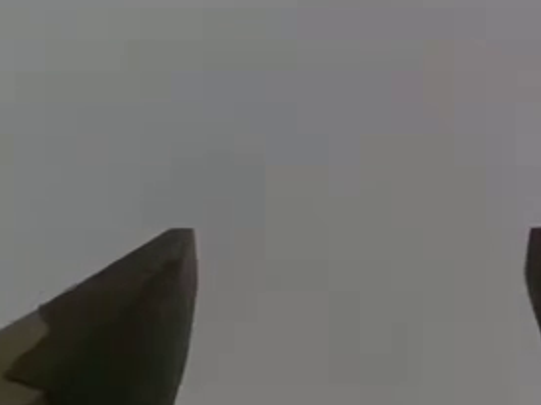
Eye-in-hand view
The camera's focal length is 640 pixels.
Along the viewing direction, how far away is pixel (488, 8)? Reply in plain English. -> The distance between the lens and pixel (488, 8) is 0.136 meters.
please estimate depth for pixel (284, 152)
Reply in plain English. -> The z-distance from the camera to pixel (284, 152) is 0.136 meters.
If I'm looking through this camera, how far away is pixel (290, 404)? Reply in plain English. -> The picture puts pixel (290, 404) at a depth of 0.145 meters.
